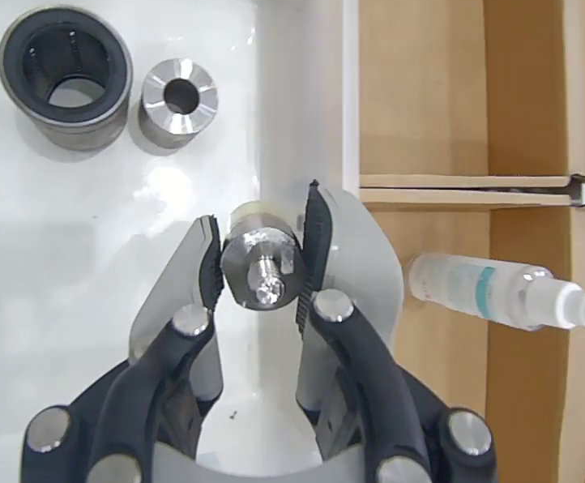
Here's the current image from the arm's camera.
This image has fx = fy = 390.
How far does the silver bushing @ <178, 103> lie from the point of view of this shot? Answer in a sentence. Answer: The depth is 201 millimetres.
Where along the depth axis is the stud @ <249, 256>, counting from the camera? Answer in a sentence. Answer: Its depth is about 110 millimetres.
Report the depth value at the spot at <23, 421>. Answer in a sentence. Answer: It's 218 millimetres away.
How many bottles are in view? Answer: One
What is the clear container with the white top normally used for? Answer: Holding liquid
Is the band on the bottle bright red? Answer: No, the band on the bottle is teal.
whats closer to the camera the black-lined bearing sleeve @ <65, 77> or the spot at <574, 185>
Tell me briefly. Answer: The black-lined bearing sleeve @ <65, 77>, I think.
